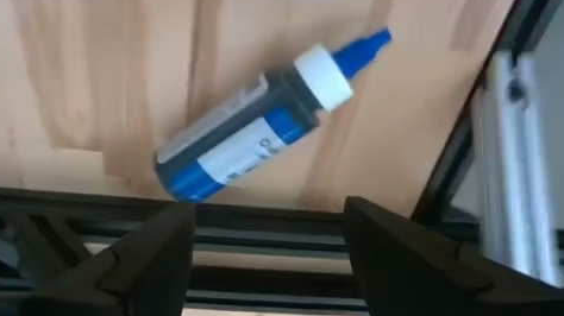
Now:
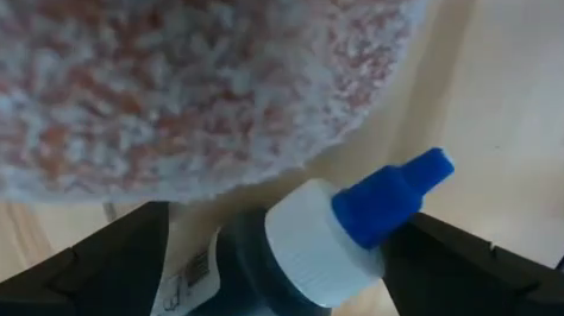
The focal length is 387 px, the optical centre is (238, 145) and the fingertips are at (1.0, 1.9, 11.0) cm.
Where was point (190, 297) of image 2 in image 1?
[249, 97]
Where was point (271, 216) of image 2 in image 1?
[298, 65]
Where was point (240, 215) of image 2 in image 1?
[272, 66]
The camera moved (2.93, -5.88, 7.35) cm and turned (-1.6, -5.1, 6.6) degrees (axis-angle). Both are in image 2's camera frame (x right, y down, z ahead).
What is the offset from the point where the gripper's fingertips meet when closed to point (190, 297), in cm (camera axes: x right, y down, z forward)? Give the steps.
In image 1: (249, 97)
Lens distortion: small
With the camera's turn undone = (249, 97) rotated by (1.6, 5.1, -6.6) degrees = (277, 83)
Parallax in y = 83 - 297 = -214 px
Pixels from centre = 83 - 145 = -62 px
Depth = (focal length * move down - pixels from centre * move ahead) / parallax = (387 * (-5.88) - (-62) * 7.35) / (-214) = (-2275.56 - (-455.7)) / (-214) = -1819.86 / (-214) = 8.5 cm
Right of the camera = (x - centre x) * depth / focal length = (190 - 238) * 8.5 / 387 = -1.1 cm
Down from the camera = (y - centre y) * depth / focal length = (297 - 145) * 8.5 / 387 = 3.3 cm
From the fingertips = (right, down, depth) - fingertips = (-1.1, 3.3, 8.5) - (1.0, 1.9, 11.0) = (-2.1, 1.4, -2.5) cm
Between the fingers? maybe
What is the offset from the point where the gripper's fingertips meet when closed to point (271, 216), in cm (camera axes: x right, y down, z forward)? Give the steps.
In image 1: (298, 65)
Lens distortion: small
With the camera's turn undone = (298, 65) rotated by (1.6, 5.1, -6.6) degrees = (324, 44)
Parallax in y = 44 - 216 = -172 px
Pixels from centre = 44 - 145 = -101 px
Depth = (focal length * move down - pixels from centre * move ahead) / parallax = (387 * (-5.88) - (-101) * 7.35) / (-172) = (-2275.56 - (-742.35)) / (-172) = -1533.21 / (-172) = 8.9 cm
Right of the camera = (x - centre x) * depth / focal length = (271 - 238) * 8.9 / 387 = 0.8 cm
Down from the camera = (y - centre y) * depth / focal length = (216 - 145) * 8.9 / 387 = 1.6 cm
From the fingertips = (right, down, depth) - fingertips = (0.8, 1.6, 8.9) - (1.0, 1.9, 11.0) = (-0.2, -0.3, -2.1) cm
Between the fingers? yes
